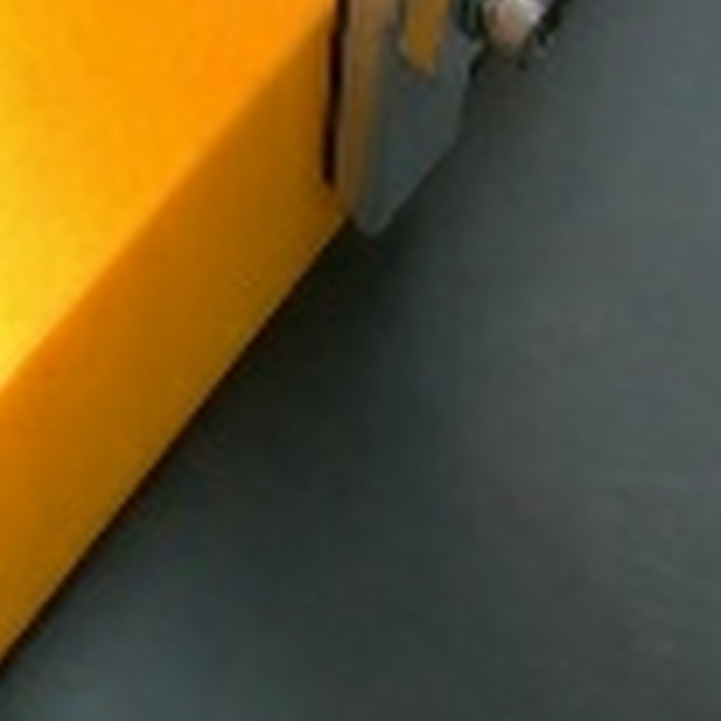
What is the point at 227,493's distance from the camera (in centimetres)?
14.1

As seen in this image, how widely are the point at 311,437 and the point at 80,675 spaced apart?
37 millimetres

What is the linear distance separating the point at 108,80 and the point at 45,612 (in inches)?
2.07

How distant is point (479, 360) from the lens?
151 mm

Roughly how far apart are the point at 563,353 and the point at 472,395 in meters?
0.01

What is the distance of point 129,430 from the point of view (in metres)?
0.12

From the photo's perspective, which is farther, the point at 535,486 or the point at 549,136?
the point at 549,136

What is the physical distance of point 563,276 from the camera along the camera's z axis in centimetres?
15.6

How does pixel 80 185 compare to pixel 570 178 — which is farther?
pixel 570 178

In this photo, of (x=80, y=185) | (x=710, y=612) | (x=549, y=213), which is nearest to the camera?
(x=80, y=185)

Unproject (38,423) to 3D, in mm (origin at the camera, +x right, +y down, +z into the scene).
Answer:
(-31, 5, 104)

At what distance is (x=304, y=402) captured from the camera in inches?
5.77

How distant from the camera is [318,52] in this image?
11.7 centimetres

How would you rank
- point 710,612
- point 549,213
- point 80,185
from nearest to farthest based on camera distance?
point 80,185, point 710,612, point 549,213

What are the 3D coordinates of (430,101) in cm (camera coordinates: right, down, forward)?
(0.8, -2.2, 12.4)

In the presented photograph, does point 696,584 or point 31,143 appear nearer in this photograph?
point 31,143

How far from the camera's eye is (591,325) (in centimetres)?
15.4

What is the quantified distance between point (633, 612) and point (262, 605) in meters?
0.04

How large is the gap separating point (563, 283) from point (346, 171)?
0.04 metres

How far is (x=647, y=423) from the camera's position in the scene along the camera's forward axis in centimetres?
14.9

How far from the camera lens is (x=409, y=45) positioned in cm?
11.2

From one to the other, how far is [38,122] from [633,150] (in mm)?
93

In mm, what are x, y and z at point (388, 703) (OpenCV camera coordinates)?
(3, 30, 132)
